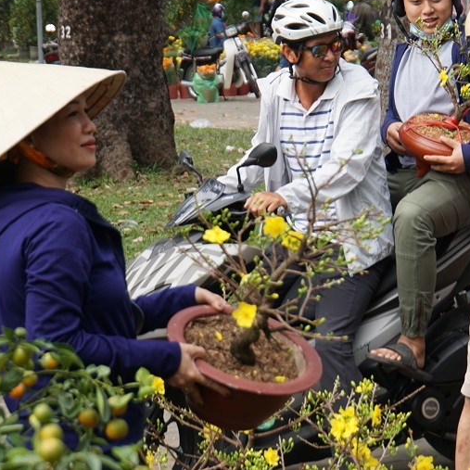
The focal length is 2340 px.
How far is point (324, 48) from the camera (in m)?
7.628
